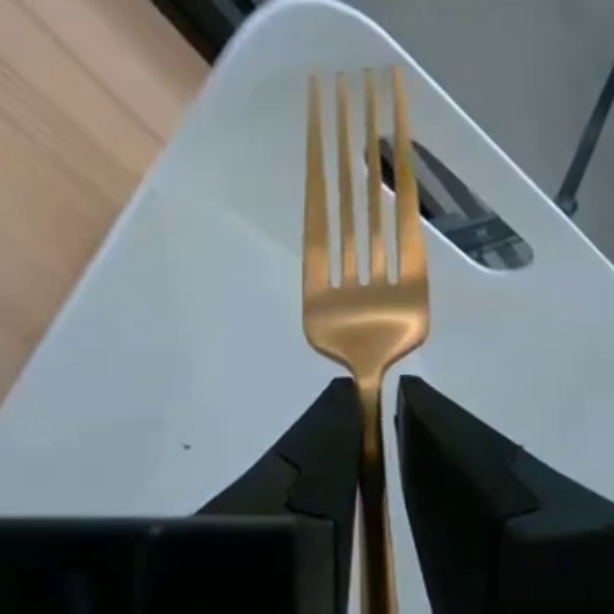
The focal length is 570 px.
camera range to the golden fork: 4 inches
